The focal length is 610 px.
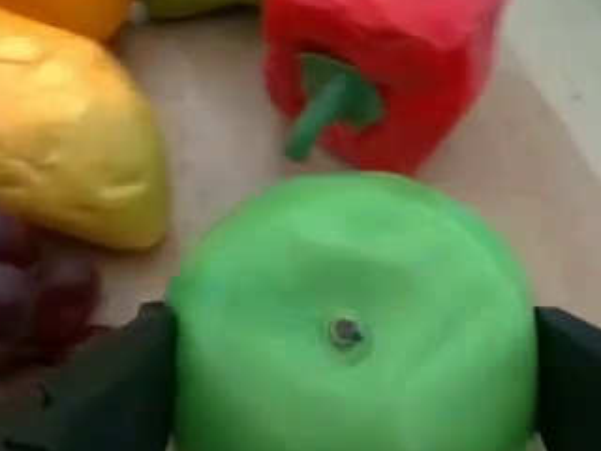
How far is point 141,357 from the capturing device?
85 millimetres

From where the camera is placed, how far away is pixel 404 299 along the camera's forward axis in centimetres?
9.3

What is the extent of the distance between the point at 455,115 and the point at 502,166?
0.044 meters

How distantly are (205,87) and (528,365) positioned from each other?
162 millimetres

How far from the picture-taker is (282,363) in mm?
90

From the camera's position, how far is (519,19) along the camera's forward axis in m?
0.246

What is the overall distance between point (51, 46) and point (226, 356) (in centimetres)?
10.9

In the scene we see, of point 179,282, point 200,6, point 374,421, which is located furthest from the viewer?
point 200,6

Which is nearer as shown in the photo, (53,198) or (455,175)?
(53,198)

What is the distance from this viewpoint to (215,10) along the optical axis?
0.246m

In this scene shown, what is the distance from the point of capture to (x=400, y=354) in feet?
0.295

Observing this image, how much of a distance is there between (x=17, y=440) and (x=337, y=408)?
0.140 feet

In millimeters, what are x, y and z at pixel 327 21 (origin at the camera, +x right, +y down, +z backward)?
(7, -53, -159)

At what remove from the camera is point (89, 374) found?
0.249 ft

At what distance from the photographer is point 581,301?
0.579 ft

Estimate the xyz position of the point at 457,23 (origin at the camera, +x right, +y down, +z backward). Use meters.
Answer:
(0.040, -0.051, -0.155)

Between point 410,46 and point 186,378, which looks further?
point 410,46
